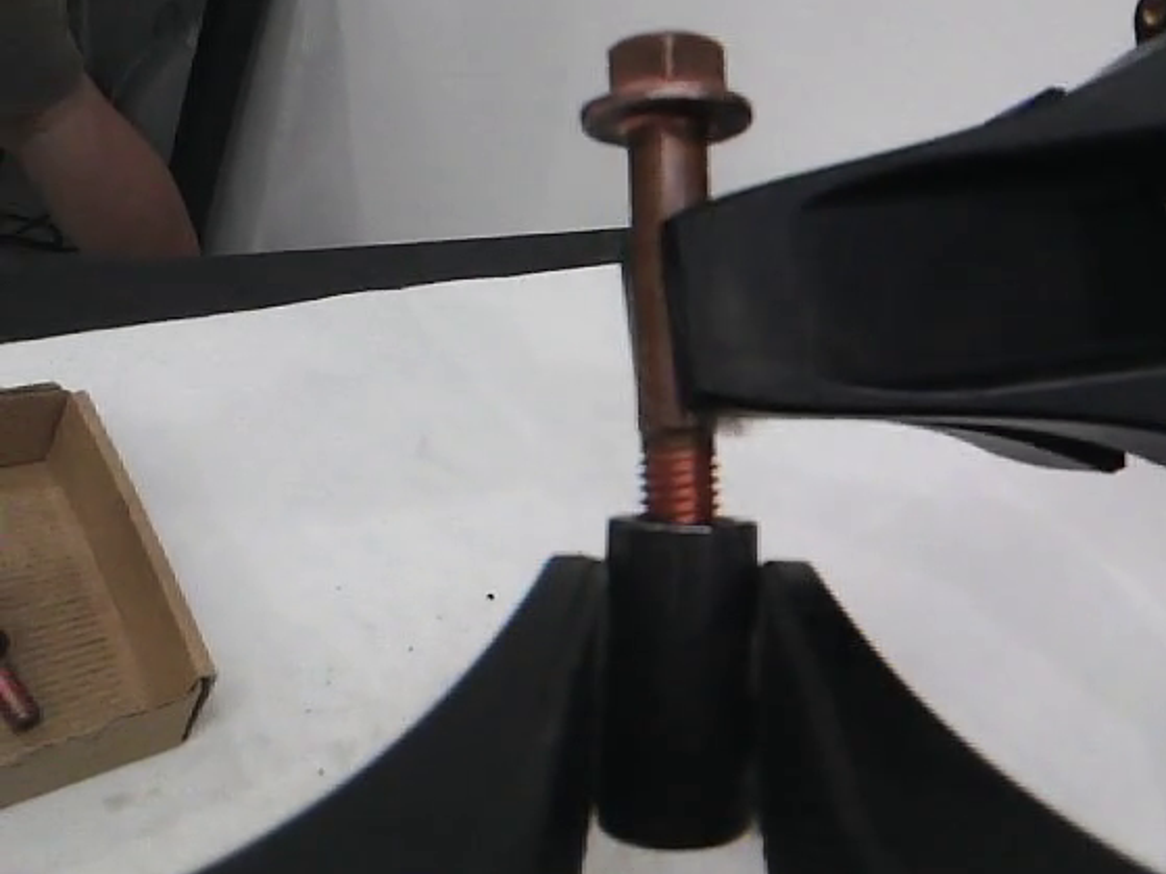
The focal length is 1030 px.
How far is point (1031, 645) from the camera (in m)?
0.659
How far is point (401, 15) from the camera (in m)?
1.239
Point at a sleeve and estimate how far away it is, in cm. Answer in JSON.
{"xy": [676, 649], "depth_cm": 10.9}
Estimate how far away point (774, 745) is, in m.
0.099
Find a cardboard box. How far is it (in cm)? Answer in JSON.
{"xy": [151, 578], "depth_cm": 38.8}
